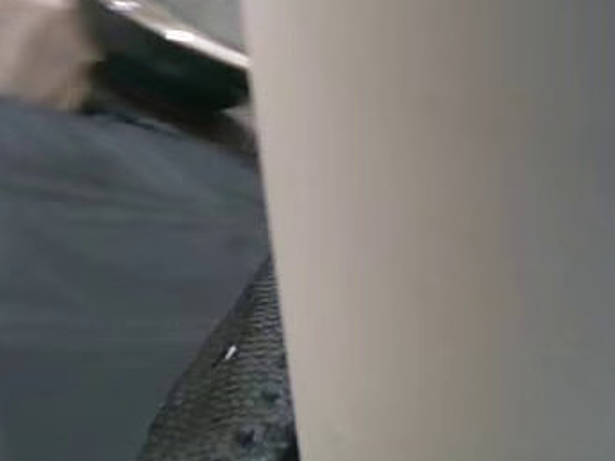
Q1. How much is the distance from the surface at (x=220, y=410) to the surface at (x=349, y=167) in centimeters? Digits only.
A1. 3

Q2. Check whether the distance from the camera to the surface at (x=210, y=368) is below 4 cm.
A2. no

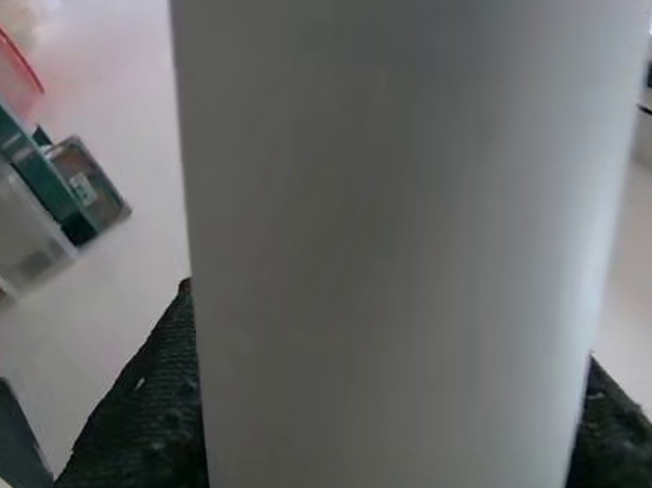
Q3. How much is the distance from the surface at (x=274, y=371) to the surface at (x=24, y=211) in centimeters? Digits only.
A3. 111

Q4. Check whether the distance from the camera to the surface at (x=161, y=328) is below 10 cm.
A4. yes

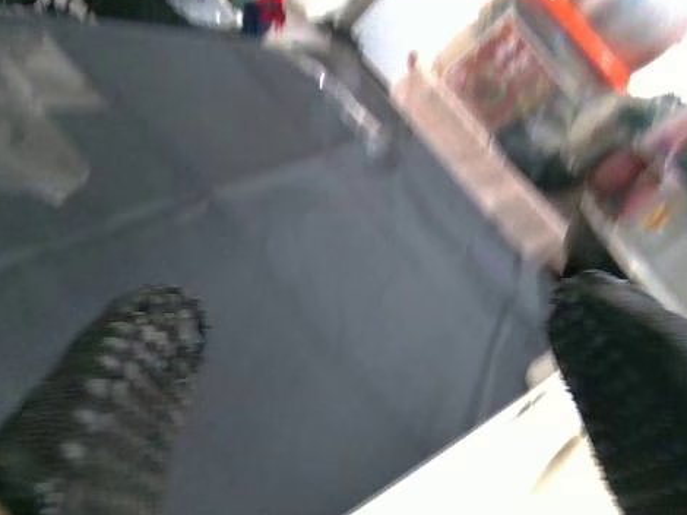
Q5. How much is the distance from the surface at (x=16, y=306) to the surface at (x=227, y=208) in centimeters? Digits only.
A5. 17

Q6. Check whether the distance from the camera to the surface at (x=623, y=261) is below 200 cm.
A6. yes

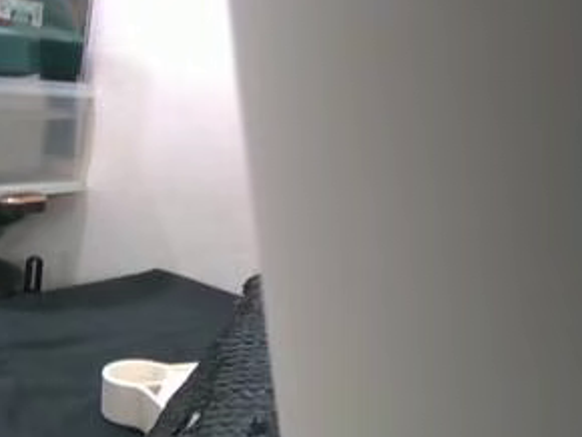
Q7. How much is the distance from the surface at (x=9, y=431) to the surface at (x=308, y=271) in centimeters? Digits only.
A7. 64

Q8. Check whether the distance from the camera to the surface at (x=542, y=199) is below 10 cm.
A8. yes

